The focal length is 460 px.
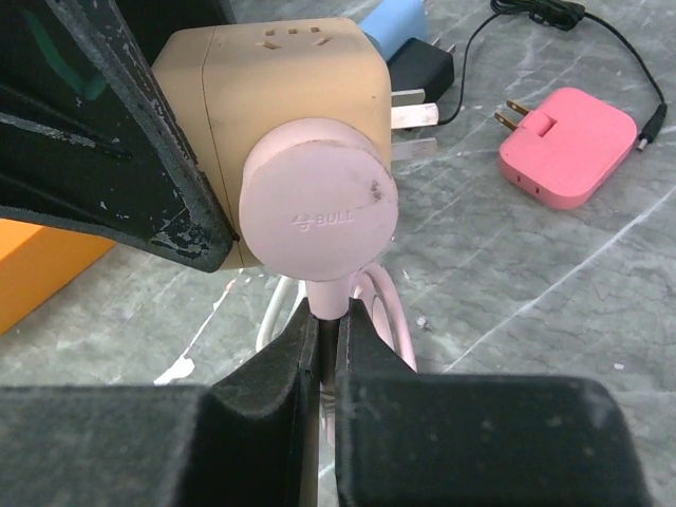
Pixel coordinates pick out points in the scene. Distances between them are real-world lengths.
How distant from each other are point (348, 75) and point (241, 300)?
20.6 cm

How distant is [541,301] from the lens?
238mm

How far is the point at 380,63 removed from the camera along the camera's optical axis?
10.6 centimetres

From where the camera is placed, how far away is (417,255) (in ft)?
0.875

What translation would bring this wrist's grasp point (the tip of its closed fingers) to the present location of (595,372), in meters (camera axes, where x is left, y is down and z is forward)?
(-0.126, 0.040, 0.070)

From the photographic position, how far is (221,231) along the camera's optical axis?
11.4 cm

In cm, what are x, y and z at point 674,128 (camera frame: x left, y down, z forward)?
(-19.4, -7.2, 25.4)

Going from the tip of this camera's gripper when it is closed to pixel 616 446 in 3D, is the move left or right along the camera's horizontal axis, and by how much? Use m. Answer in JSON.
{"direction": "right", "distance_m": 0.019}

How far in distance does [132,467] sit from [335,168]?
7.3 centimetres

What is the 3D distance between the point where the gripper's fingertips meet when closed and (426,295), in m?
0.118

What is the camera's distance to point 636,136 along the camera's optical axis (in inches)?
9.64

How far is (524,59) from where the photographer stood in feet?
0.981

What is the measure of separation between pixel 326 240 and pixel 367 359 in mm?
27

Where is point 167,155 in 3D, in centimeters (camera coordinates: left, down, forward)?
(3.6, -2.1, 9.9)

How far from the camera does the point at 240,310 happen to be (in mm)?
285

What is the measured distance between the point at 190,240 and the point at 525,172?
0.201 m

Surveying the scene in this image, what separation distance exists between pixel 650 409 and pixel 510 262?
0.095 metres

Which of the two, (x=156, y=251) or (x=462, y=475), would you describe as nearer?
(x=462, y=475)

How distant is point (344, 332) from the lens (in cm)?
11.1

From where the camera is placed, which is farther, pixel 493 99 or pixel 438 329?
pixel 493 99

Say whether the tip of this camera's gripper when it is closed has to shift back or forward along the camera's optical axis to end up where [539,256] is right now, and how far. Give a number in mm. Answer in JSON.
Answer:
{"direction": "forward", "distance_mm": 98}

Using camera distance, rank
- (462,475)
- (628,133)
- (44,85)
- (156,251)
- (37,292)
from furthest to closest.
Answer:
(37,292) → (628,133) → (156,251) → (44,85) → (462,475)

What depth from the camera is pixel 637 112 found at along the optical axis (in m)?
0.264

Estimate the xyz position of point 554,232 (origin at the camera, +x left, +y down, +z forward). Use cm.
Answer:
(-12.1, -1.2, 25.0)

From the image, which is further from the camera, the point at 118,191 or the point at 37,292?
the point at 37,292

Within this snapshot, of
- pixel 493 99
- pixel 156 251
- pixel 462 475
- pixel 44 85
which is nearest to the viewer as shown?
pixel 462 475

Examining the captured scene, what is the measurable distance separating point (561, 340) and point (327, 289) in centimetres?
16.6
